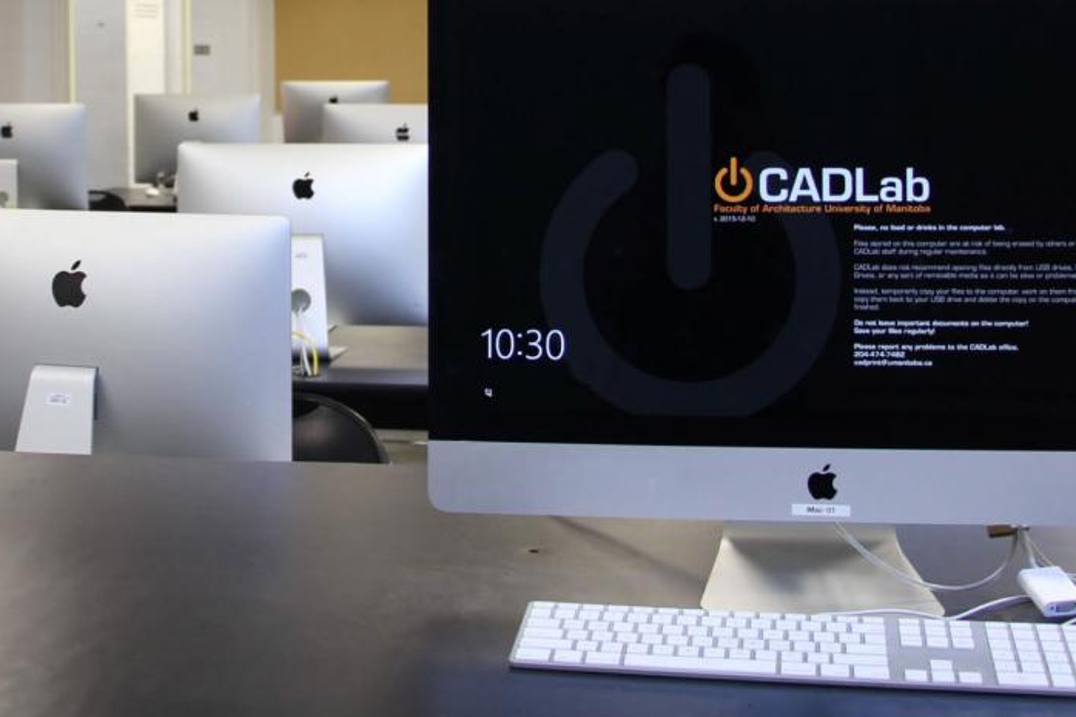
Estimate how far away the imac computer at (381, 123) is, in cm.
370.3
